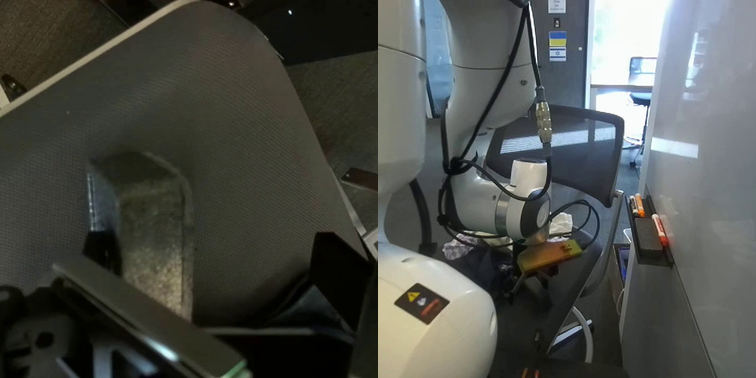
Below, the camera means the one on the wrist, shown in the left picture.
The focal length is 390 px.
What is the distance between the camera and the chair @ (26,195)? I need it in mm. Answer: 168 millimetres
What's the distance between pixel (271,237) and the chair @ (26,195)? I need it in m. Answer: 0.132 metres
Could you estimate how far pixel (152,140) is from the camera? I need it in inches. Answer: 7.1 inches
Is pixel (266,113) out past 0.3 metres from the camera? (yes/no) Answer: no
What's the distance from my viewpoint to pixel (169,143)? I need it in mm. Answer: 185 millimetres
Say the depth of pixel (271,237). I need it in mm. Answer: 219 millimetres
